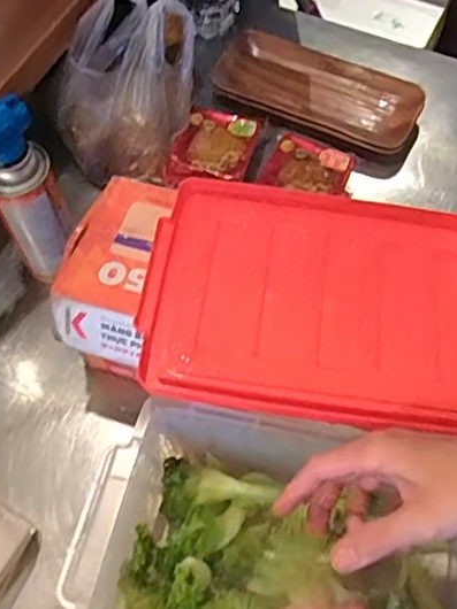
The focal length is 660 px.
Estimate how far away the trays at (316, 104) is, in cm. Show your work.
Edge pixels: (214, 66), (417, 138)
Physical span ≈ 28.0 cm
Span in the image = √((417 − 214)² + (138 − 66)²) = 215 px
Distance from the camera = focal length × physical span / span in the image = 660 × 28.0 / 215 = 86.0 cm
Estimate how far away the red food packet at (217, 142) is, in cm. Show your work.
Edge pixels: (163, 181), (261, 123)
Physical span ≈ 13.8 cm
Span in the image = √((261 − 163)² + (181 − 123)²) = 114 px
Distance from the camera = focal length × physical span / span in the image = 660 × 13.8 / 114 = 79.9 cm
